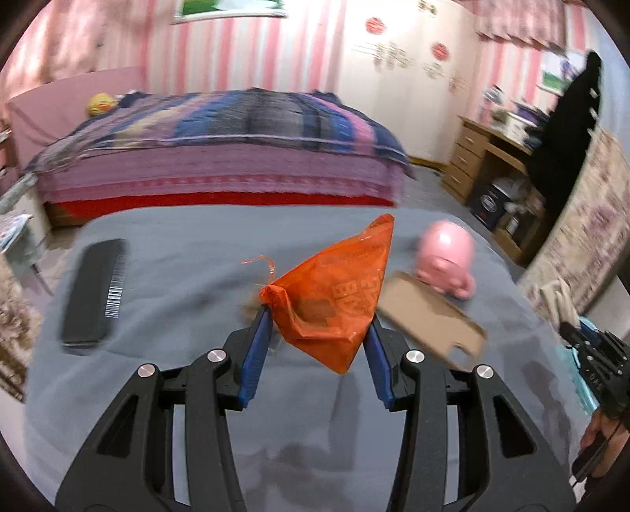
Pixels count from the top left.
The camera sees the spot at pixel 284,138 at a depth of 86.4 centimeters.
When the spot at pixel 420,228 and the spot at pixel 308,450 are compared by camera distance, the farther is the spot at pixel 420,228.
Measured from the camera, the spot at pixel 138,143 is 73.9 centimeters away.
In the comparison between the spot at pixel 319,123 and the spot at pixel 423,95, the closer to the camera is the spot at pixel 319,123.
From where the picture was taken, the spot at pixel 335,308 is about 11.1 centimeters away.
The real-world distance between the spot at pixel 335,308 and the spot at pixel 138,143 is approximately 107.9 centimeters.
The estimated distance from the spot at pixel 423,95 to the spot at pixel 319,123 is 185.5 centimeters.
